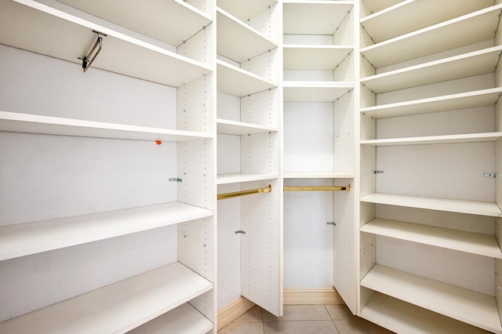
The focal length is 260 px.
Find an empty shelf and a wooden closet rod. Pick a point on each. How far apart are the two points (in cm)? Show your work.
Empty shelf: pixel (315, 91), depth ~ 209.8 cm
Wooden closet rod: pixel (318, 188), depth ~ 205.2 cm
Difference in the image plane ~ 78.1 cm
Depth difference = 209.8 - 205.2 = 4.6 cm
Total distance = sqrt(difference in the image plane**2 + depth difference**2) = sqrt(78.1**2 + 4.6**2) = 78.2 cm
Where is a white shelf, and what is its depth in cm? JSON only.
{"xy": [314, 56], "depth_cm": 212.9}
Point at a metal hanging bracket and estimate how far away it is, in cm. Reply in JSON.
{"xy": [92, 52], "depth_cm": 125.7}
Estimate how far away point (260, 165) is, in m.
2.060
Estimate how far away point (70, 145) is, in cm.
136.8
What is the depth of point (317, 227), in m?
2.442
